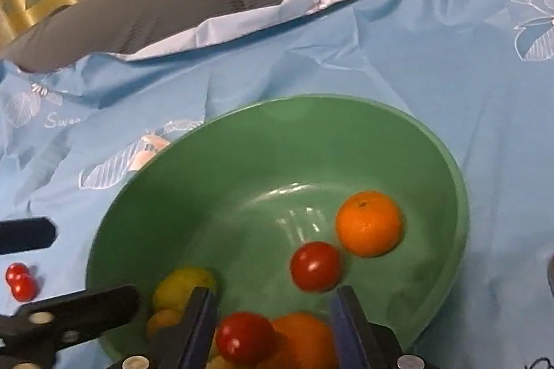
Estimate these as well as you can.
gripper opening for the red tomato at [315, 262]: 0.03m
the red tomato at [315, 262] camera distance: 0.20m
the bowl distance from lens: 0.27m
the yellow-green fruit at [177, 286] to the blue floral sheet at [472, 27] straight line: 0.52m
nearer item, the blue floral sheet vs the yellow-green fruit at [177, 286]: the yellow-green fruit
